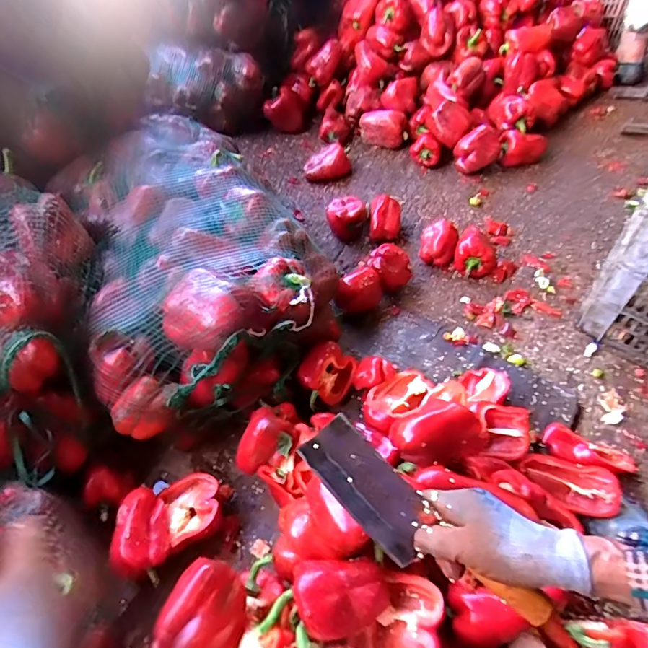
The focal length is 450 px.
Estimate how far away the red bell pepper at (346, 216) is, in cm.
103.5
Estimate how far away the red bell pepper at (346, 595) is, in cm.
46.4
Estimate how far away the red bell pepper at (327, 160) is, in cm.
119.0
